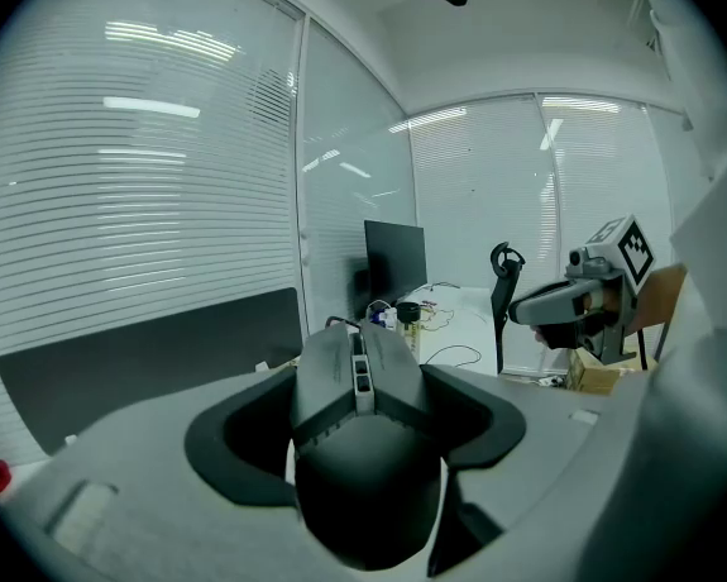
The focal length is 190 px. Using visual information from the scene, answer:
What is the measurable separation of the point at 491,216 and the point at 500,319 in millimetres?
930

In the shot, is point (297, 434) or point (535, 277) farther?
point (535, 277)

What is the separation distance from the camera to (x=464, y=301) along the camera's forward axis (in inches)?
45.38

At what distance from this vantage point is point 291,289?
573mm

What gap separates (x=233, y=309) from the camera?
426mm

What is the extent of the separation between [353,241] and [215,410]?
34.53 inches

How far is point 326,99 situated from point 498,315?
52.98 inches

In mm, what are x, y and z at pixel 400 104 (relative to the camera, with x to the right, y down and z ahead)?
(355, -1735, 1293)

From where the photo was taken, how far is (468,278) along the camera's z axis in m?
1.515

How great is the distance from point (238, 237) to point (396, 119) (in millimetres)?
1653

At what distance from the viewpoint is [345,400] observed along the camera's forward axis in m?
0.082

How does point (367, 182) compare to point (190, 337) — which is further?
point (367, 182)

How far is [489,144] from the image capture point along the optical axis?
114.7cm

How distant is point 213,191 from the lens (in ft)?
1.215

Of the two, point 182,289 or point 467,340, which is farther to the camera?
point 467,340

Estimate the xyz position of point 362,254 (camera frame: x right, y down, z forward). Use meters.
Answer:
(-0.006, -0.183, 0.951)

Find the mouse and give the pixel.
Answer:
(363,461)

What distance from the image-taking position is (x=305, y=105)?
54.4 cm
